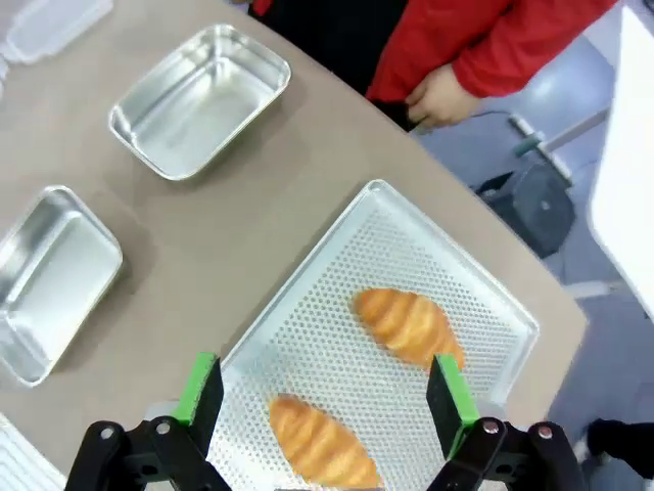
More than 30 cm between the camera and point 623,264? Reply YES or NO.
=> YES.
